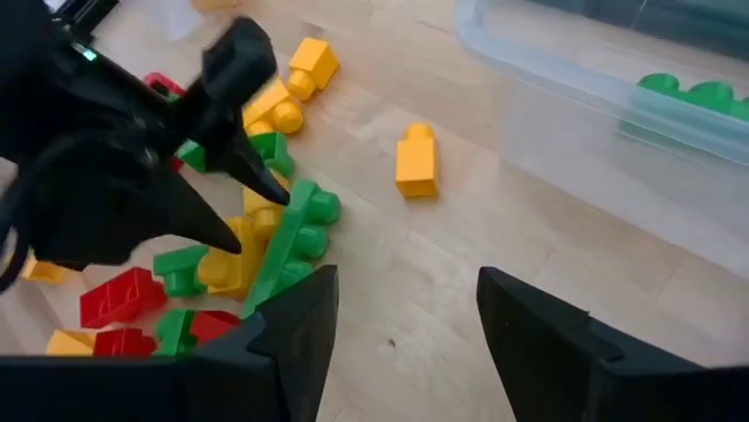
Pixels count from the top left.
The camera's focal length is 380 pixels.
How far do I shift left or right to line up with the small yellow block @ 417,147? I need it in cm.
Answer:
right by 2.2
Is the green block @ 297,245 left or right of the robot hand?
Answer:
left
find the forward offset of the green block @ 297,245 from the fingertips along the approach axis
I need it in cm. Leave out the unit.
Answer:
19.0
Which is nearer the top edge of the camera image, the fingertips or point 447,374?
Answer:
the fingertips
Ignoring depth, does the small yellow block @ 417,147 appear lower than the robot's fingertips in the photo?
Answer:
no
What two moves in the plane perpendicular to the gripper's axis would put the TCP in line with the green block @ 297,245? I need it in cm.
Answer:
left by 7.6, then down by 8.0
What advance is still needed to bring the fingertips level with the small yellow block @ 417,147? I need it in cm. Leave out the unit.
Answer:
21.2
